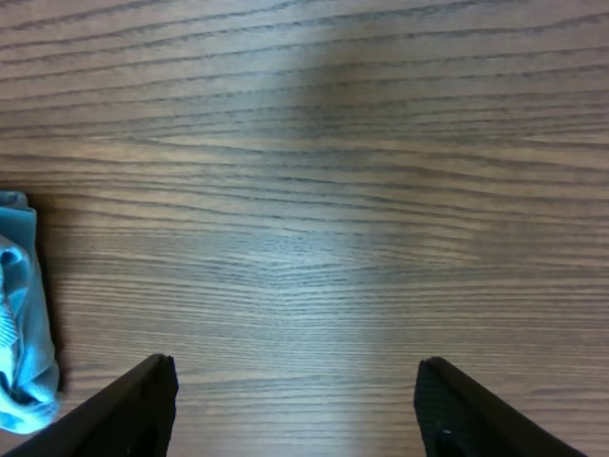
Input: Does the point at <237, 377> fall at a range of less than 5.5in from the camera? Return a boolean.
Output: False
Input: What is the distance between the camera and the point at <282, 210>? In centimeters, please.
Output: About 21.9cm.
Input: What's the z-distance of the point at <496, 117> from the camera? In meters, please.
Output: About 0.189m.
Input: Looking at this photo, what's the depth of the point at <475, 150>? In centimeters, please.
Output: About 19.7cm.
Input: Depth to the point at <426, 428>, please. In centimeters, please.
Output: About 8.9cm.
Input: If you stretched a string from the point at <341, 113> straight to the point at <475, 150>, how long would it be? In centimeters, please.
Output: About 6.6cm.
